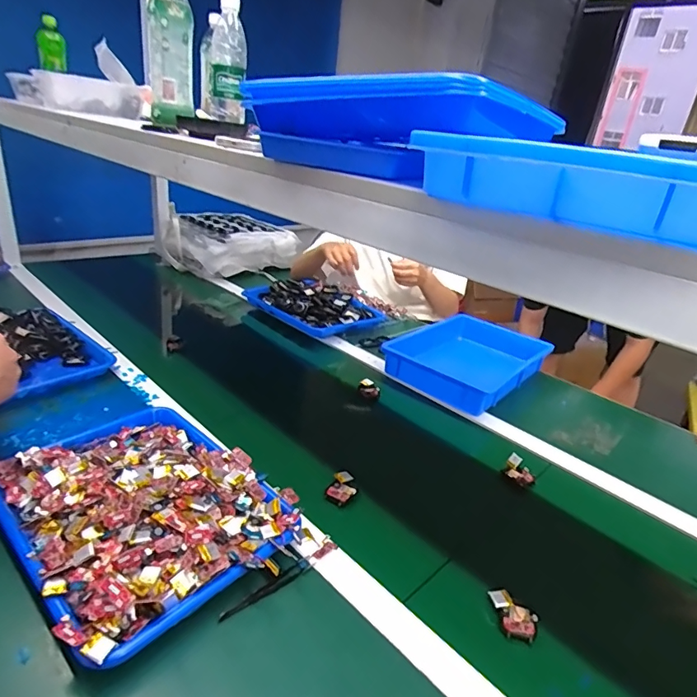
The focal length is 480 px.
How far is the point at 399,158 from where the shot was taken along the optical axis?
1.364ft

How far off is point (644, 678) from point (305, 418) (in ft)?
4.91

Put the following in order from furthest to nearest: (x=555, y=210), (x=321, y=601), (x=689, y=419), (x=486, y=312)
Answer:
(x=486, y=312)
(x=689, y=419)
(x=321, y=601)
(x=555, y=210)

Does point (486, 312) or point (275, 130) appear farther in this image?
point (486, 312)

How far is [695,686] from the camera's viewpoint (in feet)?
3.29

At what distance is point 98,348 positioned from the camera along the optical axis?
893mm

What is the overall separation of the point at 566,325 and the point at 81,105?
1.66 metres

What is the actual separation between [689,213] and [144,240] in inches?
76.64

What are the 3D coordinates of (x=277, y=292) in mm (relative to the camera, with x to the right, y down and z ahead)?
(-182, -144, 1221)

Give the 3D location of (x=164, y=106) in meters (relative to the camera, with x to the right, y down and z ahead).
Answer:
(-0.270, -0.354, 0.700)

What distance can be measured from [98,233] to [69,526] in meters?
1.64

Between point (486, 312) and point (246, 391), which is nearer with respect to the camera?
point (246, 391)

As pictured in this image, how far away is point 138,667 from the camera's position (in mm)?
433

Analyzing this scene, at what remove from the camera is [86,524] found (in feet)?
1.63

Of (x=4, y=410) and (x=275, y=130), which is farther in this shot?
(x=4, y=410)

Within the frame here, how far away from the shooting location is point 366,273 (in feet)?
4.64

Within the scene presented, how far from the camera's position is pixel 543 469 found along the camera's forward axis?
2.442 ft

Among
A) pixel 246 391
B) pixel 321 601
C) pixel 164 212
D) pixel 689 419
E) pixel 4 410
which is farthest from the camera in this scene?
pixel 689 419

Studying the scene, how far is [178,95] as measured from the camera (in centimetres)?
70.8

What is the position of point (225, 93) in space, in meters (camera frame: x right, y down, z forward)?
(-0.215, -0.445, 0.834)

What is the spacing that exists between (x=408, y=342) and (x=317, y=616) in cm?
61.9

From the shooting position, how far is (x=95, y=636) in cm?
40.7

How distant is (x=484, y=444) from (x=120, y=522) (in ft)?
2.04
